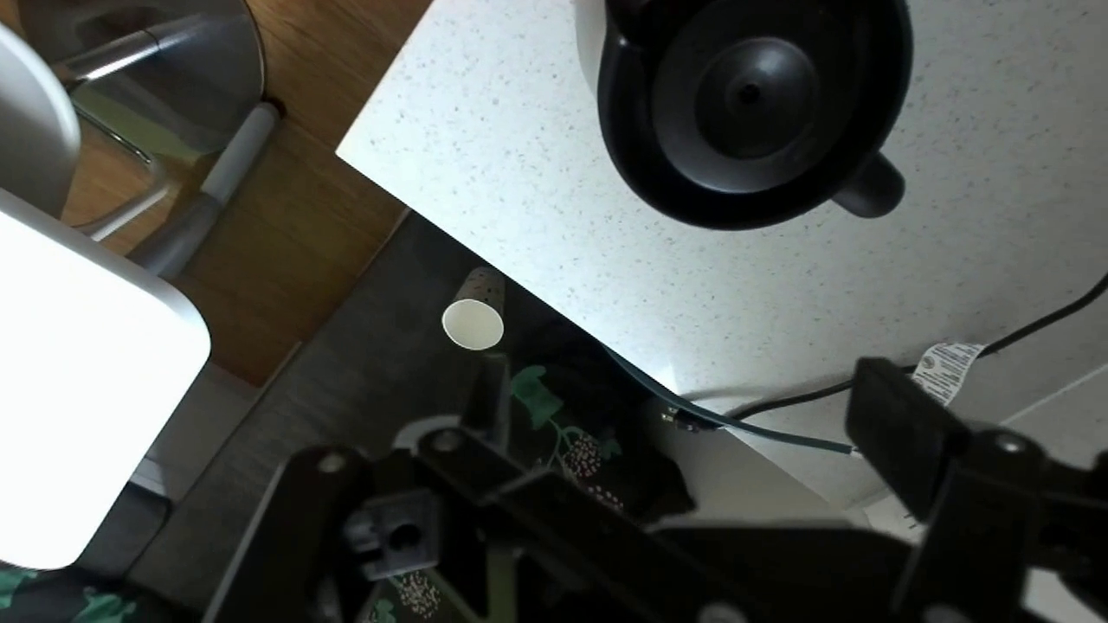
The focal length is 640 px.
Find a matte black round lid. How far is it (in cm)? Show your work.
Position in the image: (756, 80)
Endpoints: (652, 96), (855, 96)
Size in the image = 855 - 652 = 203 px
Actual size: about 8.8 cm
Depth = focal length * actual size / size in the image = 640 * 8.8 / 203 = 27.7 cm
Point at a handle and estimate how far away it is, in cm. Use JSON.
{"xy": [871, 195], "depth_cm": 31.6}
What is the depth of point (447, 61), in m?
0.435
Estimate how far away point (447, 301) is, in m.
1.019
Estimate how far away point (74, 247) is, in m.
0.737
